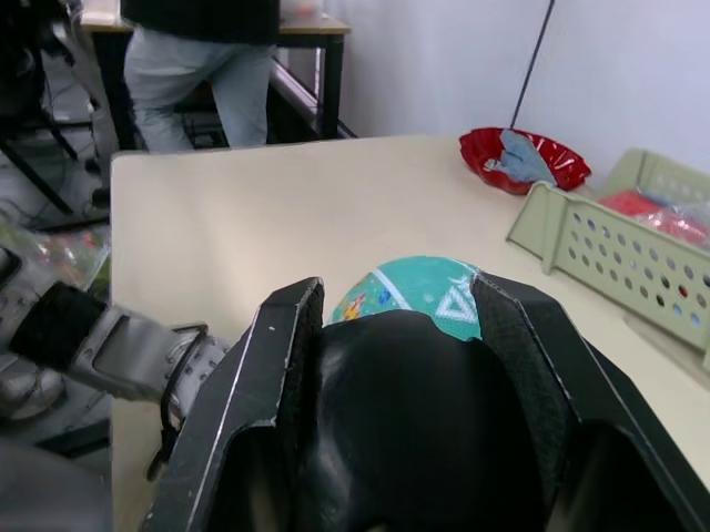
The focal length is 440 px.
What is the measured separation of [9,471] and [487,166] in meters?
0.775

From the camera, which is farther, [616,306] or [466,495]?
[616,306]

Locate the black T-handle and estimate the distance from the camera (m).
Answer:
(388, 432), 0.066 m

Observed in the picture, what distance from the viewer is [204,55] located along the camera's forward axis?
1.155m

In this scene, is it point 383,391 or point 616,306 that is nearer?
point 383,391

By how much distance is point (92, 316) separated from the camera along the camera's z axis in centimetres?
30.9

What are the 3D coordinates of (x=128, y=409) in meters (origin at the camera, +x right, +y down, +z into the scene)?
(-0.199, 0.131, 0.375)

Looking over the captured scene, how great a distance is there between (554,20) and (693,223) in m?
0.602

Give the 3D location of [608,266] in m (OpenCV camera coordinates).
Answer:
(0.305, 0.006, 0.504)

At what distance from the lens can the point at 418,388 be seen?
0.071 metres

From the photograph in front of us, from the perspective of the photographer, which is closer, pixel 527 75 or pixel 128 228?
pixel 128 228

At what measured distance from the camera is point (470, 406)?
70mm

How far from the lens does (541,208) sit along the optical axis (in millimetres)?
551

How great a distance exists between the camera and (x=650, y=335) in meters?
0.486

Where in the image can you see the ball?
(428, 285)

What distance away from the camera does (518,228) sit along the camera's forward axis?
23.35 inches

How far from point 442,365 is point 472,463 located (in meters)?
0.017

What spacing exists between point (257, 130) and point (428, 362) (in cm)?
143.2

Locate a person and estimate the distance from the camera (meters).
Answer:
(200, 54), 1.150 meters

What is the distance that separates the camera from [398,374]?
7.3cm
